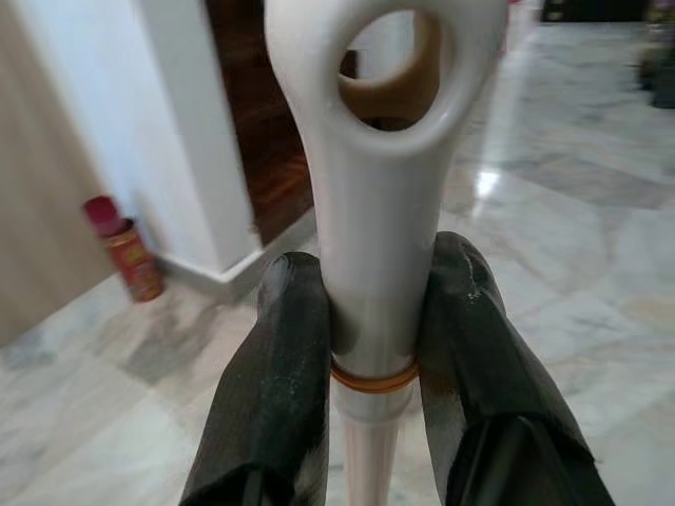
As far as I can tell, the point at (x=42, y=467) is 86.2 cm from the camera.
Taking depth into account, the broom handle @ (x=380, y=210) and the point at (x=91, y=415) are 110.0 cm apart.
In this image, the depth of the broom handle @ (x=380, y=210) is roughly 6.5 cm.
Looking at the point at (x=91, y=415) and the point at (x=439, y=159), what sits nearer the lens is the point at (x=439, y=159).
The estimated depth of the point at (x=391, y=284) from the camera is 7.5 cm.
The depth of the point at (x=22, y=406) is 97.6 cm.
The camera depth at the point at (x=413, y=260) is 7.3 cm.
